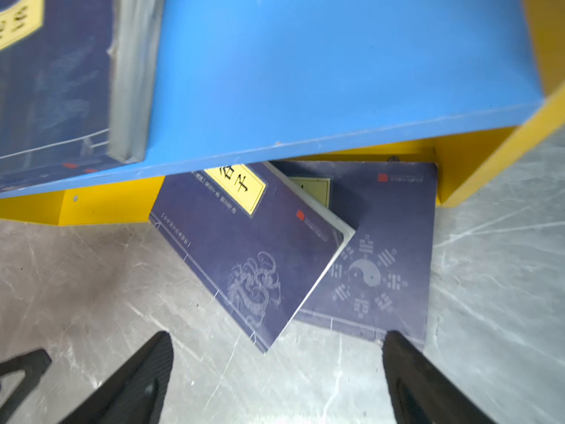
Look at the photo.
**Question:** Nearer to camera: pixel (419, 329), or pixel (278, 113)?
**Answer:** pixel (278, 113)

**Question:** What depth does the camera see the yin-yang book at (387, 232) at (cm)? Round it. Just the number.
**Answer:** 19

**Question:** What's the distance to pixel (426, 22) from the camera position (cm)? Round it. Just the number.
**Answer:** 9

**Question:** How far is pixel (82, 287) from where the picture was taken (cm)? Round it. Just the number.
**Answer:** 34

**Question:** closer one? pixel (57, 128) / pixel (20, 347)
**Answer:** pixel (57, 128)

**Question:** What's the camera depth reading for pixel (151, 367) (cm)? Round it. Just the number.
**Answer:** 8

